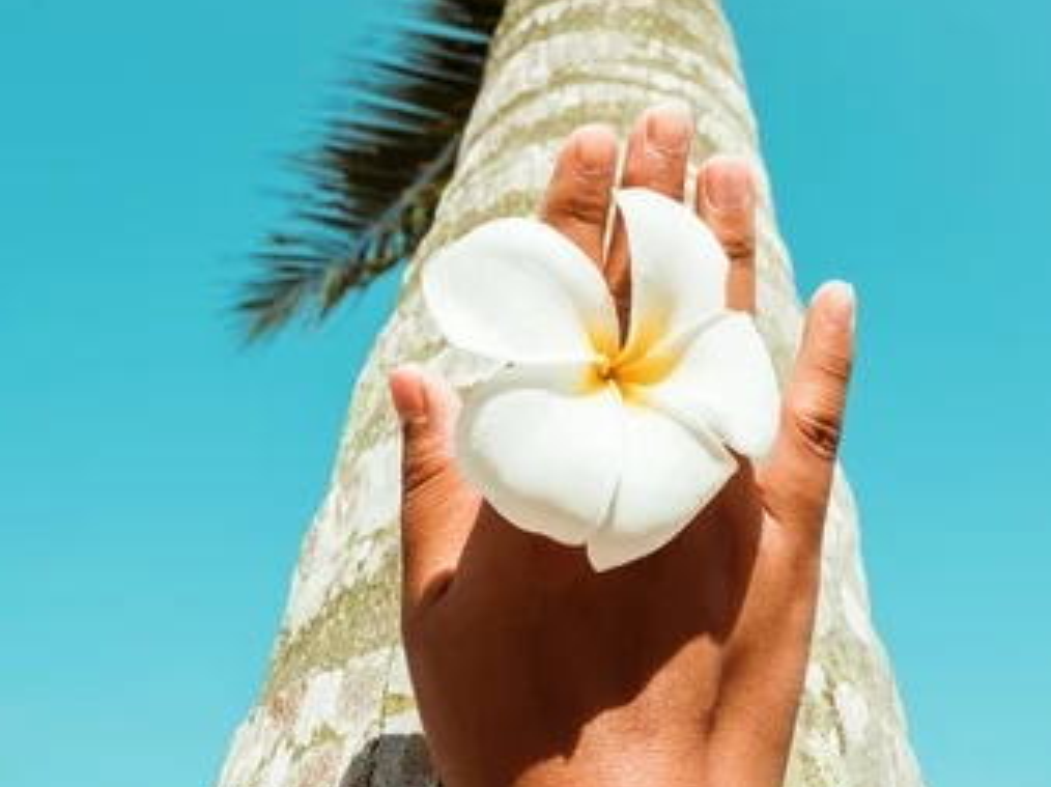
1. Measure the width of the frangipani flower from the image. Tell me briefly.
2.8 inches
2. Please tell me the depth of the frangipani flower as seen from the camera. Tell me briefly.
About 15.0 inches.
